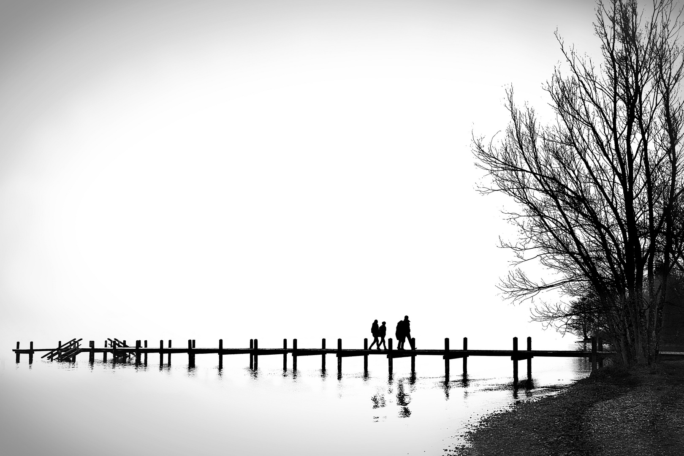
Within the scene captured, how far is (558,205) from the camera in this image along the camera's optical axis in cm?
2511

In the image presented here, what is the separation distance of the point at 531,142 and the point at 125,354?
44874 millimetres

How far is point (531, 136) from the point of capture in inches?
1027

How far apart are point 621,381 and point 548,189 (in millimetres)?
8300

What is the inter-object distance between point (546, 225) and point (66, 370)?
42.7 meters

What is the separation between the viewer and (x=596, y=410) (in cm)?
1806

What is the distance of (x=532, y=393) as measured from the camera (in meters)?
28.1

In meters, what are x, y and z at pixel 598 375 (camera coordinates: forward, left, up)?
(25.86, -11.37, -6.56)

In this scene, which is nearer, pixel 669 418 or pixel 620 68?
pixel 669 418

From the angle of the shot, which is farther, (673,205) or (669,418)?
(673,205)

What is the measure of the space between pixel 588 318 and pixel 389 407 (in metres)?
9.42

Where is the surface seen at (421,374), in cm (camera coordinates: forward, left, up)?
(4406, -601, -1105)

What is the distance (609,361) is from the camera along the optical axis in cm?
3130

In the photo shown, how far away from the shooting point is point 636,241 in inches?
944

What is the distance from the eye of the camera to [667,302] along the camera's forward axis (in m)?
24.8

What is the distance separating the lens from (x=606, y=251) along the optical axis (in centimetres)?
2434

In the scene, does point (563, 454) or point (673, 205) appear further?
point (673, 205)

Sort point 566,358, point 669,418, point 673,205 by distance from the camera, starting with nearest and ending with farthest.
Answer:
point 669,418 < point 673,205 < point 566,358

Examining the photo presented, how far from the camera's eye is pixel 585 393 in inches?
861

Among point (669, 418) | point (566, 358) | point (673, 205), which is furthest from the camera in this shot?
point (566, 358)

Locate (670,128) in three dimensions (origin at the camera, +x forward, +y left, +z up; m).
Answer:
(23.36, -13.16, 3.96)

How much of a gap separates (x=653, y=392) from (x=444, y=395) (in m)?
11.8

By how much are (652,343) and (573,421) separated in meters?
8.69
